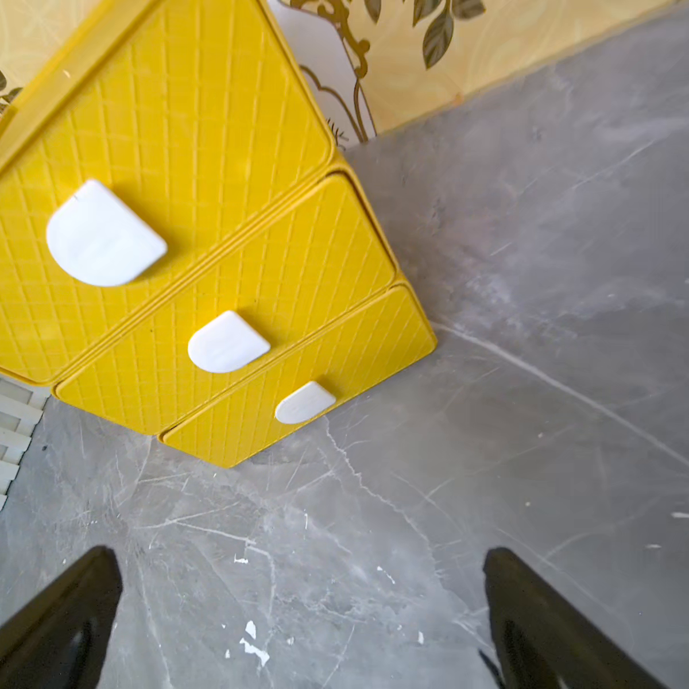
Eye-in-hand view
Q: In this picture, the yellow plastic drawer seen at [381, 338] is left of the gripper or right? Tell me briefly.
A: From what I can see, right.
Q: How far must you still advance to be level with the yellow plastic drawer seen at [381, 338]? Tell me briefly.
A: 0.150 meters from the fingertips.
